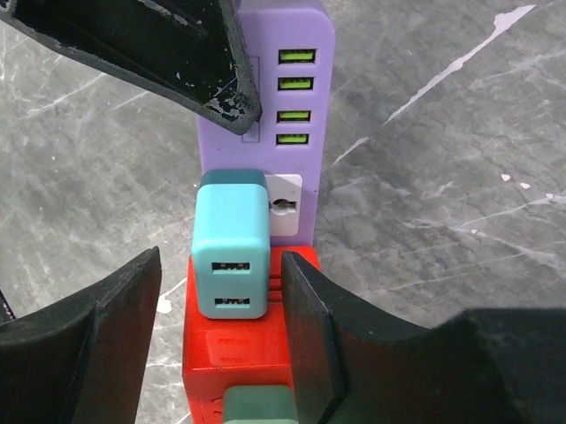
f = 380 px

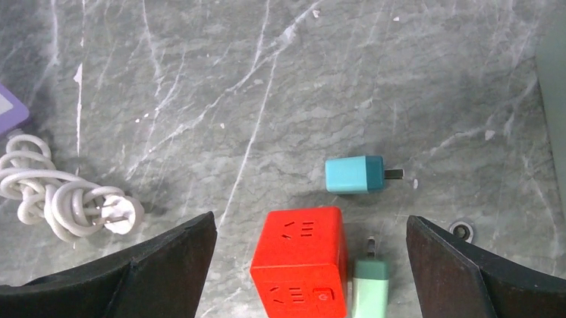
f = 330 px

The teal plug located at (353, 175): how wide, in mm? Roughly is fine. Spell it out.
Twenty-eight millimetres
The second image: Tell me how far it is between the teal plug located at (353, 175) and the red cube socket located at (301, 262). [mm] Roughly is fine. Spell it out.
Seventy-eight millimetres
